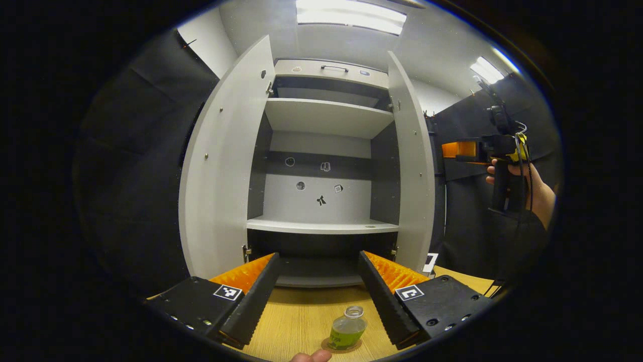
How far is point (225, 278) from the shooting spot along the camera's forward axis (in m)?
0.083

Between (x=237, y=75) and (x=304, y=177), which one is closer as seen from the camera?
(x=237, y=75)

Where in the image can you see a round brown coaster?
(329, 346)

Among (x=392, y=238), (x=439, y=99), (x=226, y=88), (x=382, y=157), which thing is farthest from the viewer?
(x=439, y=99)

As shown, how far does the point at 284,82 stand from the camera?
0.522 metres

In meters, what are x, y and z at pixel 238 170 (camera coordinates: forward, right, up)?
(0.320, -0.180, 0.031)

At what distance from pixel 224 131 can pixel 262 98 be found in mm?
250

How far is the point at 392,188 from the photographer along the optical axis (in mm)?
518

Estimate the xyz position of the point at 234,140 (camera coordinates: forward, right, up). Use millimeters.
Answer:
(281, -174, 97)

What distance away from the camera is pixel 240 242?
326 mm

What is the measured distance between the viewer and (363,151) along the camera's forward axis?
0.713 m

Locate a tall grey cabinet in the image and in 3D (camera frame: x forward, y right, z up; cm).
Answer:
(321, 271), at (48.7, 0.5, -35.5)

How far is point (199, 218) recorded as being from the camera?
0.175 metres

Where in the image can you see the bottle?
(346, 332)

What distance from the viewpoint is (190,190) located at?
158mm

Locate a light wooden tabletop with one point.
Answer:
[296,322]

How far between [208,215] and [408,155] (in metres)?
0.512

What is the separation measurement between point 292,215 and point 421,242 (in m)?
0.503

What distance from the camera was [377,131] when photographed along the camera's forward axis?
629mm

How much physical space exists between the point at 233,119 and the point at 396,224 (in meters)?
0.548

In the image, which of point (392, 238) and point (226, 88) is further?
point (392, 238)
